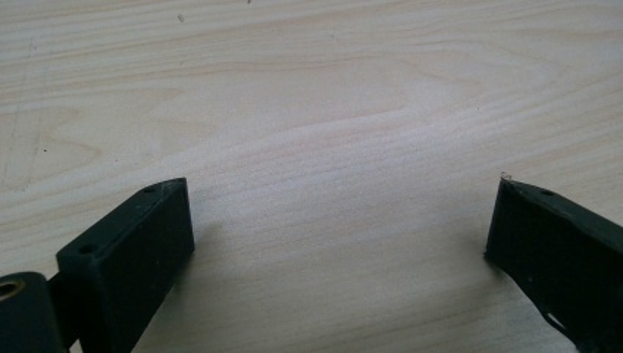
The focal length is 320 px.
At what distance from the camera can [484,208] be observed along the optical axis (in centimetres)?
10.4

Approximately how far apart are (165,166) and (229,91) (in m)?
0.039

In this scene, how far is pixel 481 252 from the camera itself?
0.098 meters

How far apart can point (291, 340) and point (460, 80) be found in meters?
0.115

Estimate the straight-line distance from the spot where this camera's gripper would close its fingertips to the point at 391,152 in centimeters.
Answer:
2.5

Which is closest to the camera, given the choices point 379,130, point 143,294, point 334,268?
point 143,294

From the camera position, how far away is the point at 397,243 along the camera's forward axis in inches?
3.92

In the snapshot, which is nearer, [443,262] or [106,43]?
[443,262]

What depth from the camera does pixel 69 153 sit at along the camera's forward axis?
11.5 centimetres

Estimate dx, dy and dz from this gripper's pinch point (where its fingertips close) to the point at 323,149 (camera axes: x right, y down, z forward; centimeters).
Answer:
(-0.5, -1.7, 0.1)

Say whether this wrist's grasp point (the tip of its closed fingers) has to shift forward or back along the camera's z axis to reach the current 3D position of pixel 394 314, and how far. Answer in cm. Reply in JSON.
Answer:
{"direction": "back", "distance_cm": 2.3}

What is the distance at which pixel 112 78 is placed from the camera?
5.16 inches

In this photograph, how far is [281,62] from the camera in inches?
5.28

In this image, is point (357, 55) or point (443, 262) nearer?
point (443, 262)

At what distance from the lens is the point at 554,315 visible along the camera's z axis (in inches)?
2.72

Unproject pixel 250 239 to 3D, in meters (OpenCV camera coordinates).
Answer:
(-0.019, 0.020, 0.101)

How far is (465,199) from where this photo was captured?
0.106m

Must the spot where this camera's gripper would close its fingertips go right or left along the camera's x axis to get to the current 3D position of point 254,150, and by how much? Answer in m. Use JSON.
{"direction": "left", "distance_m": 0.030}

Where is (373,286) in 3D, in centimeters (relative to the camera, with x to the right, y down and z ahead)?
(1.8, 3.2, 9.4)

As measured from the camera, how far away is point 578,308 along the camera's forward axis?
6.4cm

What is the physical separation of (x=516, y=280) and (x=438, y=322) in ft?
0.079

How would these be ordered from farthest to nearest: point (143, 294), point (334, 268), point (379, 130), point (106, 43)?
point (106, 43) > point (379, 130) > point (334, 268) > point (143, 294)

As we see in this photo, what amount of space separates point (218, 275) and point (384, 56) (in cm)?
10.7

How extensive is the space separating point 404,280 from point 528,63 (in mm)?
107

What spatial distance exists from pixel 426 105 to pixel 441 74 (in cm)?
1.8

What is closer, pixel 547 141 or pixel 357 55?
pixel 547 141

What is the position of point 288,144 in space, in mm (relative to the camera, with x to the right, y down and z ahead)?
(-8, -12, 116)
